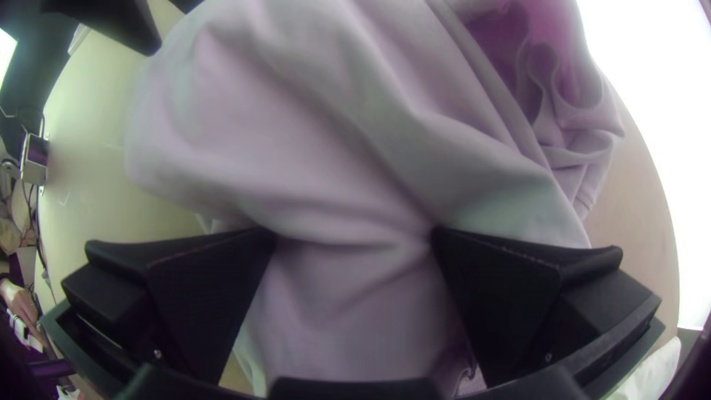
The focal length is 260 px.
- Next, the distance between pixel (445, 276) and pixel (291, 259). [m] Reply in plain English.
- Pixel (291, 259) lies at a distance from pixel (445, 276) of about 0.058 m.
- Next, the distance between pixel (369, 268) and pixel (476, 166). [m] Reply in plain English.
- Pixel (476, 166) lies at a distance from pixel (369, 268) of about 0.050 m.
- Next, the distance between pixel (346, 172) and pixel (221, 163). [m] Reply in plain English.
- Pixel (221, 163) lies at a distance from pixel (346, 172) of about 0.044 m.
